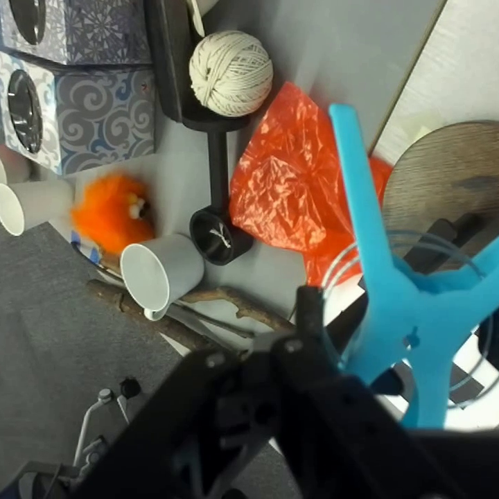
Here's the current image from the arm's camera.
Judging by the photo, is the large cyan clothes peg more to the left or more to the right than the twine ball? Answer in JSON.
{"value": "right"}

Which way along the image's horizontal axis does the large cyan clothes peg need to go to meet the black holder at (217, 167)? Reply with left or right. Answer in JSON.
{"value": "left"}

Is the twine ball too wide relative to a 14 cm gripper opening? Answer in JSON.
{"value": false}

